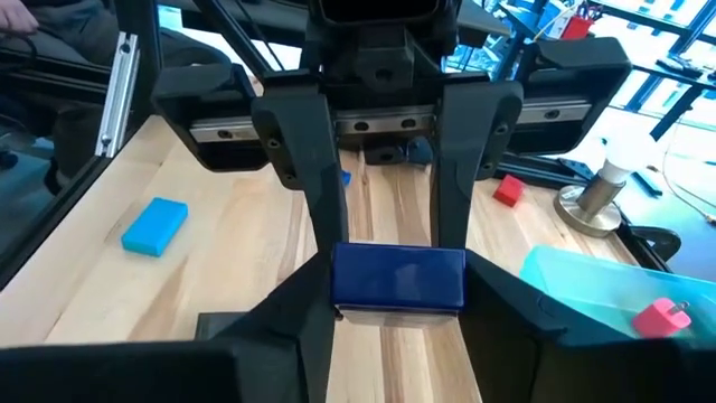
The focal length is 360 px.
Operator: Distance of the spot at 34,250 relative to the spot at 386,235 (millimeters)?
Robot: Around 346 mm.
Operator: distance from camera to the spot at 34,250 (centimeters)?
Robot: Around 32.1 cm.
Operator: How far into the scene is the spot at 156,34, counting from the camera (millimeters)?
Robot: Around 450 mm.
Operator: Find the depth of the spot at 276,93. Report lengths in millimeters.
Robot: Around 138 mm.
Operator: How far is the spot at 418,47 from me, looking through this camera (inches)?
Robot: Around 5.7 in.
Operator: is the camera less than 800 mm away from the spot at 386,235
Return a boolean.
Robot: True
